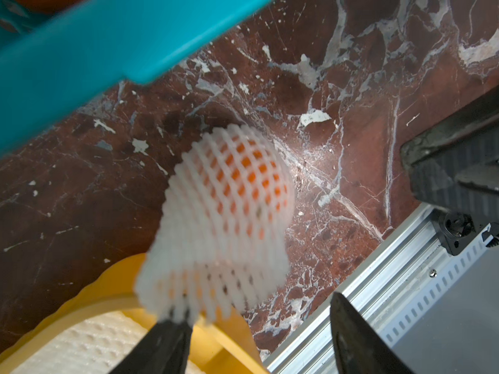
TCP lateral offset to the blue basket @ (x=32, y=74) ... Left by 44 millimetres
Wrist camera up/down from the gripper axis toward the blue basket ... Up
